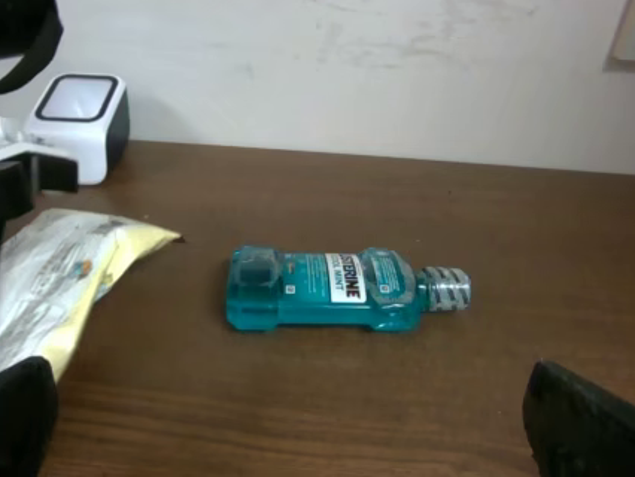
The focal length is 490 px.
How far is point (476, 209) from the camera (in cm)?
51.5
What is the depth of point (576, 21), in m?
0.534
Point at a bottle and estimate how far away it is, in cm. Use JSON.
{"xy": [362, 289], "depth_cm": 33.3}
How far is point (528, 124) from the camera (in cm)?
59.6
